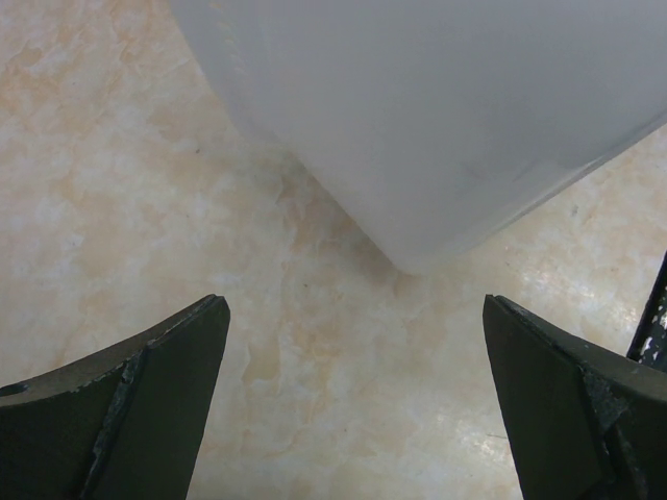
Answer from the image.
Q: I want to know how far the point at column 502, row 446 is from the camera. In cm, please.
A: 32.1 cm.
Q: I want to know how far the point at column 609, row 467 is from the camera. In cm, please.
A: 7.5 cm.
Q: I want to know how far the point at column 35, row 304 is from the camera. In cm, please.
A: 39.0 cm.
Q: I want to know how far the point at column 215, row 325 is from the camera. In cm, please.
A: 13.8 cm.
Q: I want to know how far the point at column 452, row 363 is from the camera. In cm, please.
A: 34.1 cm.
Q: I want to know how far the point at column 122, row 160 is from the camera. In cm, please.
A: 42.3 cm.
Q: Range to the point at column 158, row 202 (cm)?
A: 40.7 cm.
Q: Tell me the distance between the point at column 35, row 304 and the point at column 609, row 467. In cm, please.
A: 43.5 cm.
